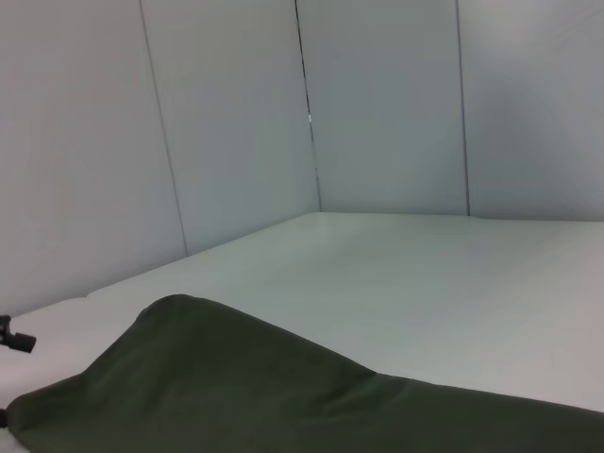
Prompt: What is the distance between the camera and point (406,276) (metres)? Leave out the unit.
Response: 0.799

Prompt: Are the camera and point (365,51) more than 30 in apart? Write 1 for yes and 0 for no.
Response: 1

